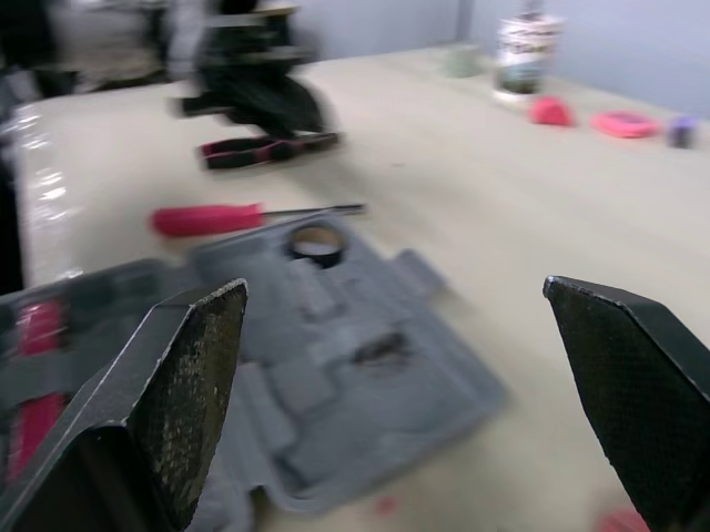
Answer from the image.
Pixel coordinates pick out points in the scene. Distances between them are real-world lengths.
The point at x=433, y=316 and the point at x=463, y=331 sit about 22 mm from each other.
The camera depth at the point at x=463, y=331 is 265 mm.
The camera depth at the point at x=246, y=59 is 284 mm.
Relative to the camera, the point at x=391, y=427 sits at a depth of 217 mm.
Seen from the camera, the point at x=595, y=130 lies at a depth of 555 mm.
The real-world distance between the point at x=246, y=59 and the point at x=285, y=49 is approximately 28 mm.
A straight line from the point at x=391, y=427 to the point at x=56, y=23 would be 352 mm long.
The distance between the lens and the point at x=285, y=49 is 292 mm.
